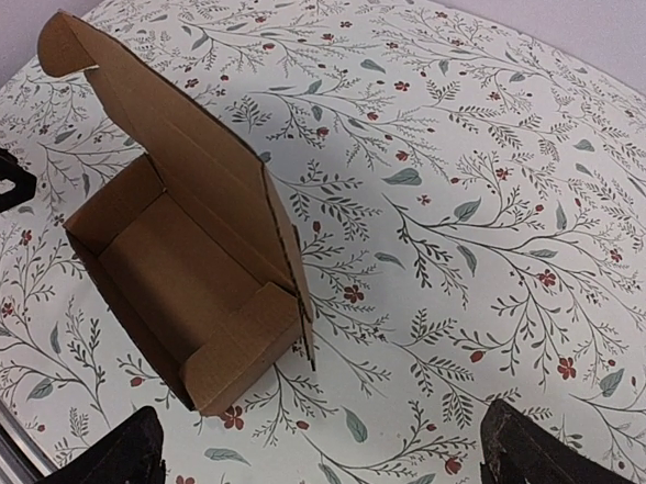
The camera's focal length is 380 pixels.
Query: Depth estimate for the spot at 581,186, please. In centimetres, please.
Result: Around 31.2 centimetres.
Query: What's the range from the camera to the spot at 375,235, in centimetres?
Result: It's 29.2 centimetres away.
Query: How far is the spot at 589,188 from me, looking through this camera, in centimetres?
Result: Close to 31.1 centimetres.
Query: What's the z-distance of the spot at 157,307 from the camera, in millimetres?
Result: Depth: 265 millimetres.
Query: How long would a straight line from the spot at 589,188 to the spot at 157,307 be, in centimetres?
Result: Roughly 41.2 centimetres.
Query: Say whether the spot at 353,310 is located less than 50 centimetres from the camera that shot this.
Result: yes
